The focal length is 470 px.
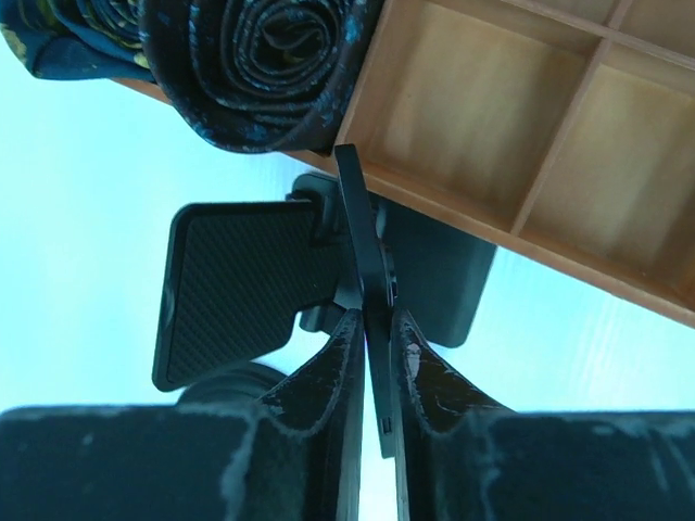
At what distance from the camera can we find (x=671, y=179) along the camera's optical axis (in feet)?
0.666

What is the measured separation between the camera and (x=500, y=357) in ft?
0.825

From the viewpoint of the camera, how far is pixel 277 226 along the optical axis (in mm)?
177

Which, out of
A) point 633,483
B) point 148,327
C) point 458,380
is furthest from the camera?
point 148,327

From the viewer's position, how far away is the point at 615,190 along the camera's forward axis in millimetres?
212

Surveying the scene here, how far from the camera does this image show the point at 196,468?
0.032 m

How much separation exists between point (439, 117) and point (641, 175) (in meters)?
0.099

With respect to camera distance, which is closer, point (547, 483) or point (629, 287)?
point (547, 483)

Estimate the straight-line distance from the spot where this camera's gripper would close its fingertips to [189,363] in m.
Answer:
0.068

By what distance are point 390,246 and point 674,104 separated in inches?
5.81

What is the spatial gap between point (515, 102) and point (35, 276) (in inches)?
13.20

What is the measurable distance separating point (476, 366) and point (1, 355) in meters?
0.354

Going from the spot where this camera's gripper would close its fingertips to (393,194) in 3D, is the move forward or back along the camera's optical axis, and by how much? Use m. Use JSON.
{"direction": "forward", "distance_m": 0.054}

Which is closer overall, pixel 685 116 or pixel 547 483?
pixel 547 483

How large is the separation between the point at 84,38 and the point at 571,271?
0.245 meters

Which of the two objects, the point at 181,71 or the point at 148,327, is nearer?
the point at 181,71

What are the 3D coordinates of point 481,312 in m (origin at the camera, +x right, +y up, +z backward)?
(0.073, -0.028, -0.249)

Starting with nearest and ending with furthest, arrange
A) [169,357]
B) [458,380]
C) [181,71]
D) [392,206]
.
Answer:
[458,380]
[169,357]
[181,71]
[392,206]

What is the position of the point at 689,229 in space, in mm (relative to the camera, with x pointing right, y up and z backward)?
(158, 14, -204)

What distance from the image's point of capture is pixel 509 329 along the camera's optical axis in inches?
9.70

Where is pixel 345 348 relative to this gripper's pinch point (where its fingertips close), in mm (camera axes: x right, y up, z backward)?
(-10, -1, 43)

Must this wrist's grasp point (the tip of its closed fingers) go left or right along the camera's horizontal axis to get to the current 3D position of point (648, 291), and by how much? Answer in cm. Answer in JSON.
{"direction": "right", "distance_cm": 11.3}

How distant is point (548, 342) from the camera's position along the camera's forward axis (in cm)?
24.1

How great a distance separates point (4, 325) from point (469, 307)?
340 millimetres

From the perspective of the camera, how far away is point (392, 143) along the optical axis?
0.789ft

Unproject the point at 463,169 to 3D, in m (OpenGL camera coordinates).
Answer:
(0.058, 0.045, -0.232)

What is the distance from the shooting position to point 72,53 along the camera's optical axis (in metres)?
0.227
